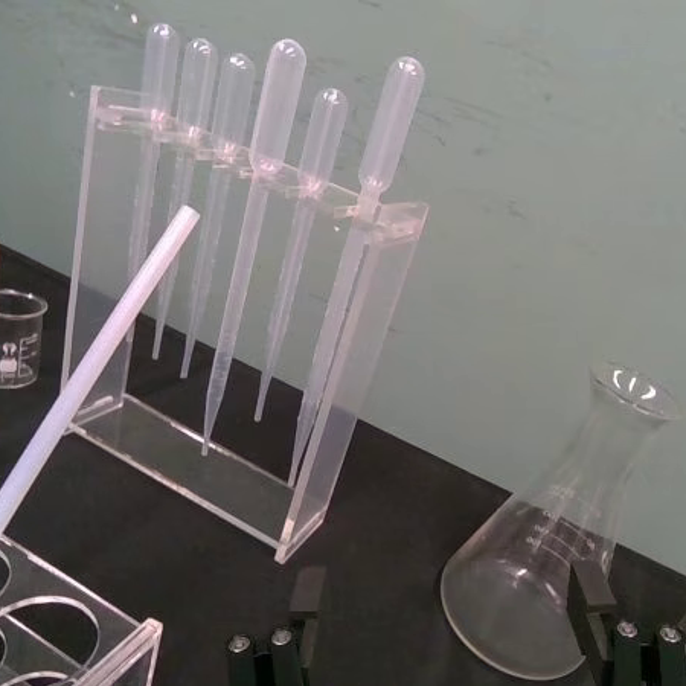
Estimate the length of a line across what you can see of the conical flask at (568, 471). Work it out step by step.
True size: about 15.5 cm
Edges: (493, 665), (611, 363)
Size in pixels = sqrt((611 - 493)^2 + (665 - 363)^2) = 324 px
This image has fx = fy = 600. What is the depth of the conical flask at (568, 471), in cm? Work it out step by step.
Depth = focal length * true size / size in pixels = 600 * 15.5 / 324 = 28.7 cm
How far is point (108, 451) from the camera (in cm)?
33.6
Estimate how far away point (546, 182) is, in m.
0.594
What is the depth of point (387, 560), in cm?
33.2
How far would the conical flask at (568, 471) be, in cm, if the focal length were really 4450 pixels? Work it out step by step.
Depth = focal length * true size / size in pixels = 4450 * 15.5 / 324 = 212.9 cm
